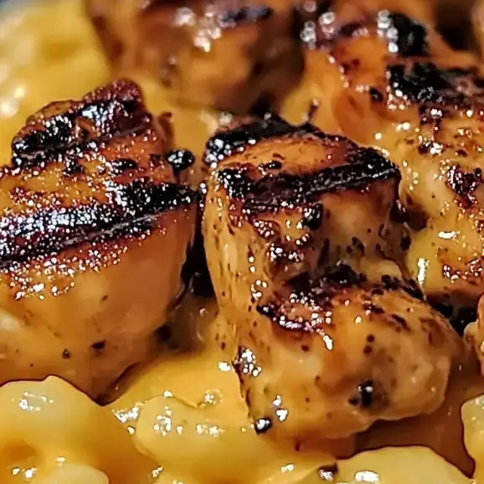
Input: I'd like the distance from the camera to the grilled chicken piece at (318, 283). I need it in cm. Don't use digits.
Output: twenty-seven centimetres
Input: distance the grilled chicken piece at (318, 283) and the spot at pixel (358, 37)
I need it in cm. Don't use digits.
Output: five centimetres
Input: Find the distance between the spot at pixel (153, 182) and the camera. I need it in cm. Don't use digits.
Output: twenty-nine centimetres
